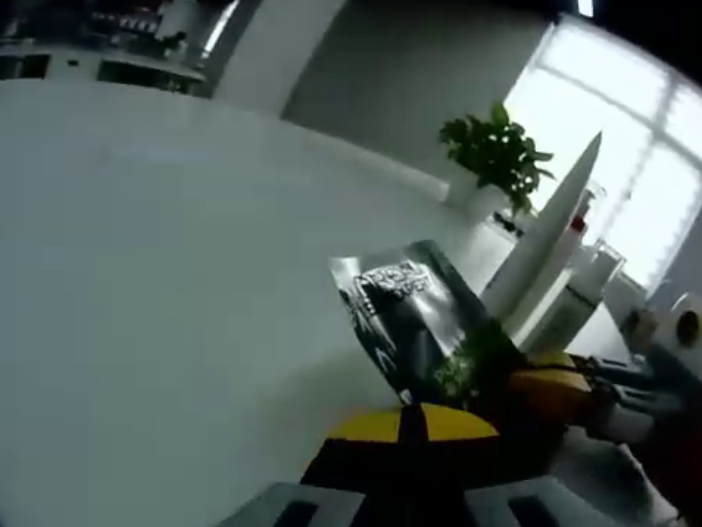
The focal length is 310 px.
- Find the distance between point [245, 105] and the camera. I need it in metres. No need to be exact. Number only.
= 2.4
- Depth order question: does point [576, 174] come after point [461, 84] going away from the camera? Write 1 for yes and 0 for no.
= 0
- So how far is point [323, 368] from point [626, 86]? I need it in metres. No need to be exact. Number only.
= 2.7
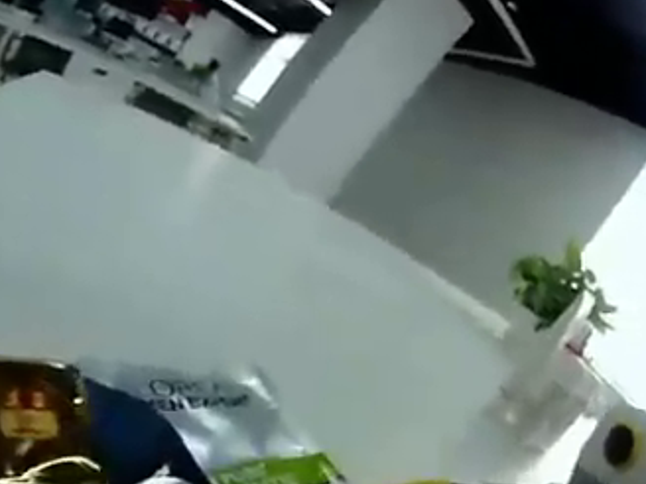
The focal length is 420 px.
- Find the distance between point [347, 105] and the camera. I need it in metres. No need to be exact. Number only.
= 3.0
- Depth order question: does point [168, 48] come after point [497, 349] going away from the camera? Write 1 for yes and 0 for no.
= 1
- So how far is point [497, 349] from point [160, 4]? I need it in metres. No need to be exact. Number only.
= 5.3
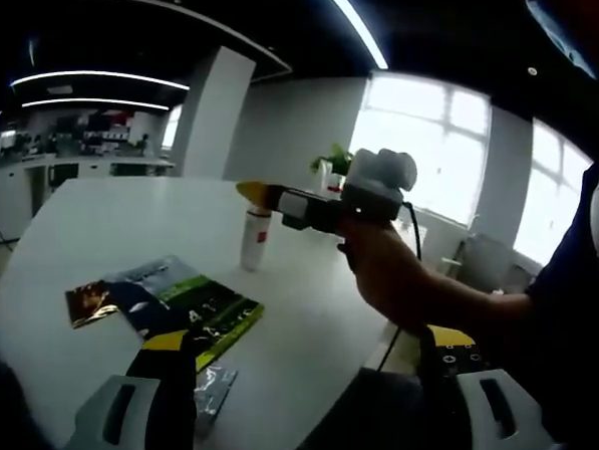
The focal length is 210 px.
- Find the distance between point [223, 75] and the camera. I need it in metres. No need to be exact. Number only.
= 2.4
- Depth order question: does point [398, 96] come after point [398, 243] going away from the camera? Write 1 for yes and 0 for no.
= 1
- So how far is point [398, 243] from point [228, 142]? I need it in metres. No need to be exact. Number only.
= 3.3
